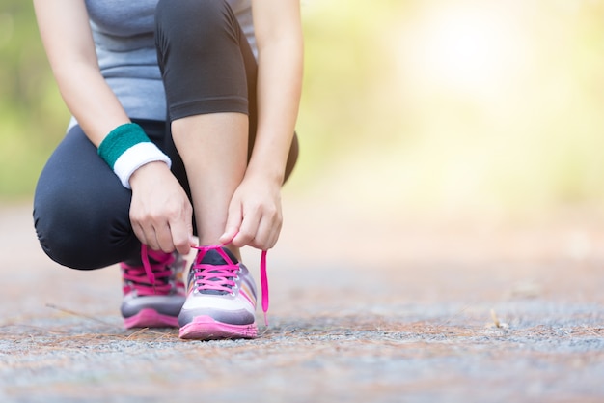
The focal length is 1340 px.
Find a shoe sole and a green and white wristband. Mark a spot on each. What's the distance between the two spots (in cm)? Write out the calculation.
Shoe sole: pixel (215, 330), depth ≈ 160.4 cm
Green and white wristband: pixel (129, 151), depth ≈ 171.1 cm
Gap across the image ≈ 24.8 cm
Depth gap = 171.1 − 160.4 = 10.7 cm
Total distance = √(gap across the image² + depth gap²) = √(24.8² + 10.7²) = 27.0 cm
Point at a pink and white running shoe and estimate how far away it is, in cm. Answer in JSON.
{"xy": [218, 298], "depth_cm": 164.2}
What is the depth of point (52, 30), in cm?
180.2
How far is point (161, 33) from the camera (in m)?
1.720
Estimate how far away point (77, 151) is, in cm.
181.0
